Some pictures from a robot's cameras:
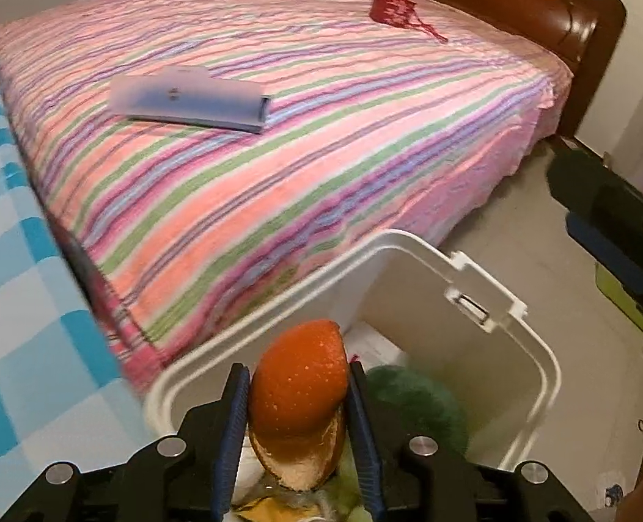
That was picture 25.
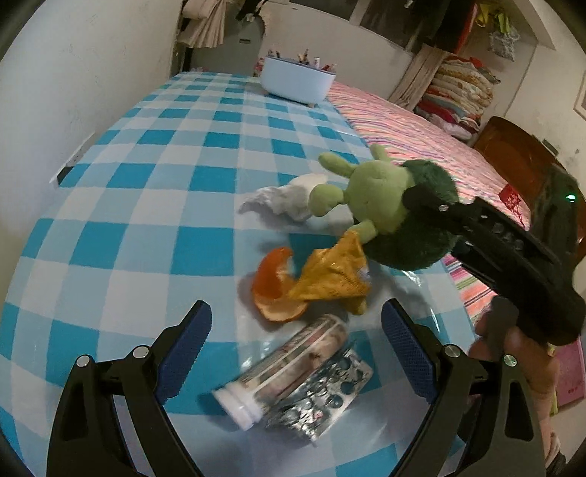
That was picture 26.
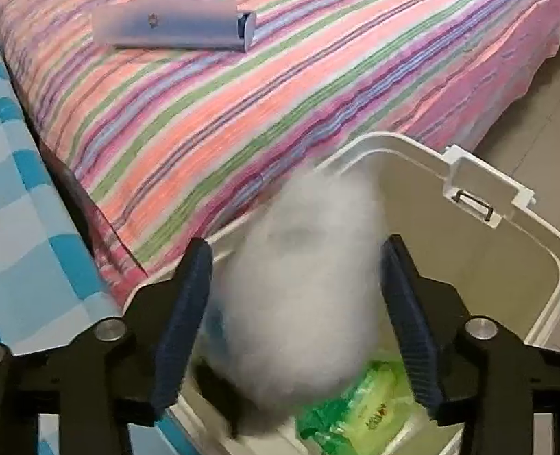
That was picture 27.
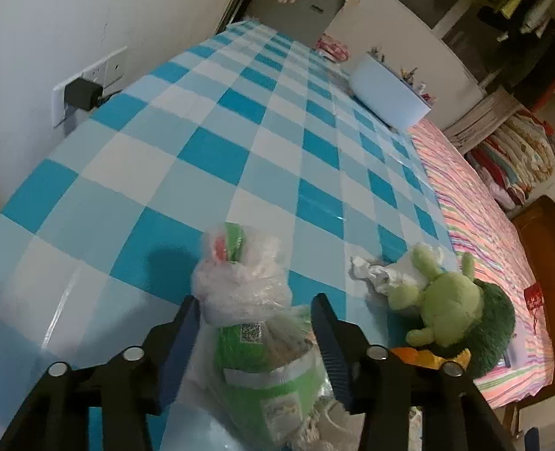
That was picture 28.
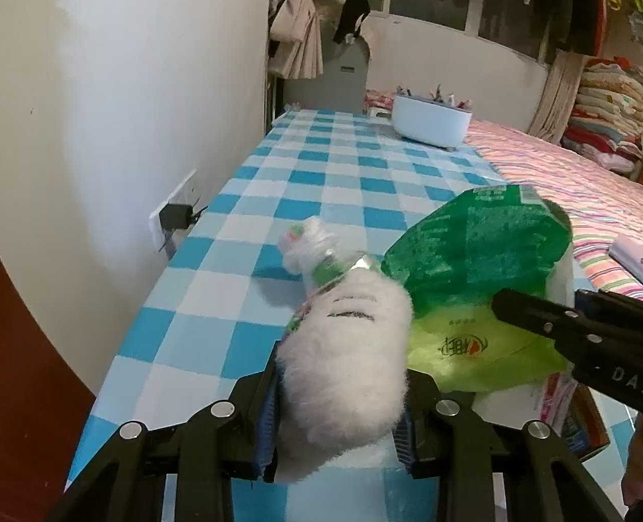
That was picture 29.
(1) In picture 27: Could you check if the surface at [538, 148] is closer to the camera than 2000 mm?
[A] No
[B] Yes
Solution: B
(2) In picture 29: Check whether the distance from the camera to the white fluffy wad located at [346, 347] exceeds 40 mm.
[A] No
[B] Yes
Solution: B
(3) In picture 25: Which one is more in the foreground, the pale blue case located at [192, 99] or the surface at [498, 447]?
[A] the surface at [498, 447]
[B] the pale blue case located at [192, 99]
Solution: A
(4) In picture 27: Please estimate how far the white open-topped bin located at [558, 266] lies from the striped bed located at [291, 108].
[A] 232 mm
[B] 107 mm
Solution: A
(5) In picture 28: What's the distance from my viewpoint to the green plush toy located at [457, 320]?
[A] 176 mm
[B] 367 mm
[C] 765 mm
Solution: A
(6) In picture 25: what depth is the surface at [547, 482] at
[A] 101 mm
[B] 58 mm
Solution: B
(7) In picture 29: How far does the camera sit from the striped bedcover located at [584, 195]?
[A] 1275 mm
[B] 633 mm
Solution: B
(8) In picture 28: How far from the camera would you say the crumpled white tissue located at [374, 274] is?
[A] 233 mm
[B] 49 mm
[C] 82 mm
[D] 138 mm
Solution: A
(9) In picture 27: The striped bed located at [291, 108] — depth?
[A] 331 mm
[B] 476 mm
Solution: A
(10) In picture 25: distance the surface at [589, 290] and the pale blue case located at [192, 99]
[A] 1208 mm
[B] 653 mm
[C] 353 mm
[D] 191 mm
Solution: A
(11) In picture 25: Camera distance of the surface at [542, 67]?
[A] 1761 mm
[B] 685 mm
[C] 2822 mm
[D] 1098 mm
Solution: D
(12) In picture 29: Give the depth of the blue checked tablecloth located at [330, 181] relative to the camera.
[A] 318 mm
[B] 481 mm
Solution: B
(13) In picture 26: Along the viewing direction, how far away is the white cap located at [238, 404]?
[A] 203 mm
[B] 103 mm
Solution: B
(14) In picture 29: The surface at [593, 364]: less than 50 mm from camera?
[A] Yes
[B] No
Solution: B
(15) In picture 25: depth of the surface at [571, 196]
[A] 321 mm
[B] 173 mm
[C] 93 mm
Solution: C
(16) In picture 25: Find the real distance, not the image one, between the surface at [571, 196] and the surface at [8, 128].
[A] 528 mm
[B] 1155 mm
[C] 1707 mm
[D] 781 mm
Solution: A
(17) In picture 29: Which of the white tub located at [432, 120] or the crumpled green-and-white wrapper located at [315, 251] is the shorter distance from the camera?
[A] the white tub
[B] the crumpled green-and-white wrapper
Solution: B
